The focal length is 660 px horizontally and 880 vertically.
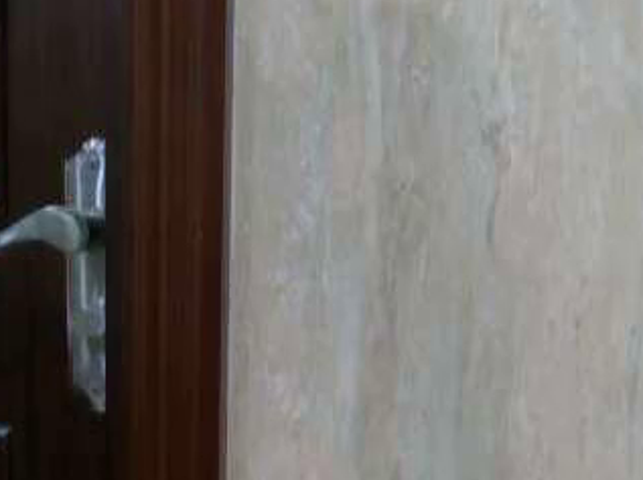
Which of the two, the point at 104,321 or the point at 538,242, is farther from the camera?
the point at 104,321

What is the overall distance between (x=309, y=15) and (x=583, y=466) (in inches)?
9.93

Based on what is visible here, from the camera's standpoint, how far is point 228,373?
37.6 centimetres

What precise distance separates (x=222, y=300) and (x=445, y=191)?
0.133m

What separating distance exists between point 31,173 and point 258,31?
21.3 centimetres

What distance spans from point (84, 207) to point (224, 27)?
0.179 m

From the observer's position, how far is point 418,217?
0.372 m

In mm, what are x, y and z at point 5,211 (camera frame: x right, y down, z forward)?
(-228, -14, 493)

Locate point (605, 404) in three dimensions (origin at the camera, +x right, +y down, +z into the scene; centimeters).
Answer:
(16.6, 7.2, 36.6)

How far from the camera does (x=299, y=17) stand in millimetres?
375

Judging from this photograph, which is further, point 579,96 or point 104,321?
point 104,321

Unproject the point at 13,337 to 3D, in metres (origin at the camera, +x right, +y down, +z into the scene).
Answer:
(-0.227, 0.055, 0.496)

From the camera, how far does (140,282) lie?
37.2cm

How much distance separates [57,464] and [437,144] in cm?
33.7

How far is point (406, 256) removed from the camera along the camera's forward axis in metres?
0.374

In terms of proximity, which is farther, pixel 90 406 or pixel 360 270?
pixel 90 406

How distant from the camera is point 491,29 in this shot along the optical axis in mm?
365

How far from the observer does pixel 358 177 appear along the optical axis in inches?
14.75

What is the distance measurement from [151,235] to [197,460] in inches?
3.85

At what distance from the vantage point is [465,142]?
1.209 ft

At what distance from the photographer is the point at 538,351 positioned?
368 mm
